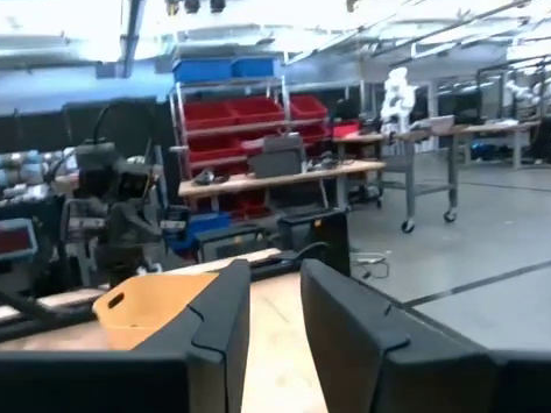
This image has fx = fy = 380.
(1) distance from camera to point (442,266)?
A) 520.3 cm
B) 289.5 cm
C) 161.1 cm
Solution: B
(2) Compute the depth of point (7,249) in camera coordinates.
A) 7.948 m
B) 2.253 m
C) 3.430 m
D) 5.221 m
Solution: B
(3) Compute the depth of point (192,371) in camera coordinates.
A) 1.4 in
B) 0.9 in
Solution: A
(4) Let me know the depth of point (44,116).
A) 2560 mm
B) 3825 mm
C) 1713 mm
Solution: B
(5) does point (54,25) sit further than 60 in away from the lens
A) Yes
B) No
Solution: A
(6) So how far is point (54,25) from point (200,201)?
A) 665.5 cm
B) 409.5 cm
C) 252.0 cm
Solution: C
